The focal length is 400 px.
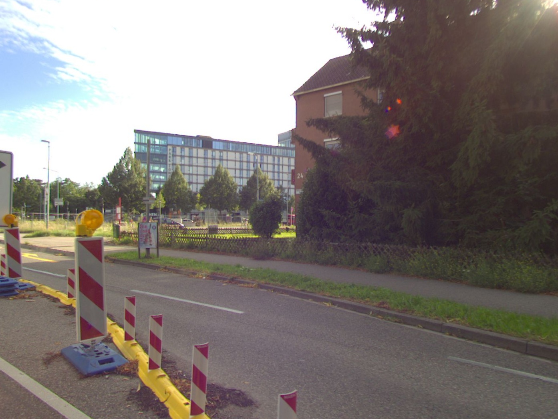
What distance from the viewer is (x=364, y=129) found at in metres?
14.8

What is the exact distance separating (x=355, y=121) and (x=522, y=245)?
703cm

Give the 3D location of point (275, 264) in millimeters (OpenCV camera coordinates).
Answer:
(-121, 1633, 12401)

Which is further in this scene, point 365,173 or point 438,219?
point 365,173

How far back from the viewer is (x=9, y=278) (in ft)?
30.5

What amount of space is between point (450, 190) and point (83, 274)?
426 inches

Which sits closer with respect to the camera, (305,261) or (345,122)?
(305,261)

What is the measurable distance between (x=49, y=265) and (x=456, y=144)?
46.5 ft

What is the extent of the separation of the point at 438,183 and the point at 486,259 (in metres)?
4.20

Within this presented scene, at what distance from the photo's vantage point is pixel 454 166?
12098mm

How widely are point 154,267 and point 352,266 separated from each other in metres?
5.79

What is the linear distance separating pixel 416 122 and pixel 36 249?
16.9 m

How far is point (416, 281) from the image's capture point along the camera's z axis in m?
9.21

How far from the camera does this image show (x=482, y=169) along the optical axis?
36.1 ft

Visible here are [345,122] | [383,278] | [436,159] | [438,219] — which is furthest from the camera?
[345,122]

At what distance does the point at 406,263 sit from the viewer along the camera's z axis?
1036 centimetres

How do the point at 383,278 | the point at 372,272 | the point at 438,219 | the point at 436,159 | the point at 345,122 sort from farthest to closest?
the point at 345,122, the point at 436,159, the point at 438,219, the point at 372,272, the point at 383,278

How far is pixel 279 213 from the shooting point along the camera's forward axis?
23.3 m

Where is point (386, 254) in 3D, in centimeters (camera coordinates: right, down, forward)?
(282, 117, 1087)

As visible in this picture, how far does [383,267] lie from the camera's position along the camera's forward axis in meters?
10.5

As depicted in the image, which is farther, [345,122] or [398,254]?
[345,122]

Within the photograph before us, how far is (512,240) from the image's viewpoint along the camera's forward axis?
32.5 feet

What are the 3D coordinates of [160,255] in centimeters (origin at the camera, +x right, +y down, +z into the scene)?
(-456, 172, 1503)
